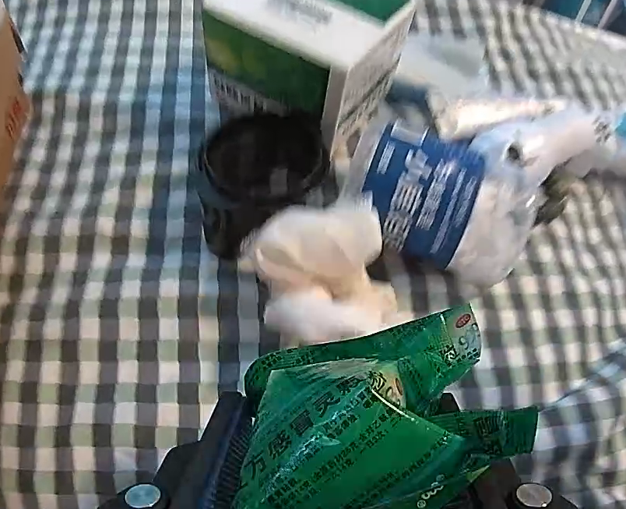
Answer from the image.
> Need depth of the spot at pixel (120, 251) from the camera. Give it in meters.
Looks like 0.226m.
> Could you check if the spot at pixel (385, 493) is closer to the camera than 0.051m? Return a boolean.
false
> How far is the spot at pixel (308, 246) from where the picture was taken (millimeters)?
I'd say 174mm.
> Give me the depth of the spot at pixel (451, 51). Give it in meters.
Estimated at 0.302m.
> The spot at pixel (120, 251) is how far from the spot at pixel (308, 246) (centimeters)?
~10.8cm
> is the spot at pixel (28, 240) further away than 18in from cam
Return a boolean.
false
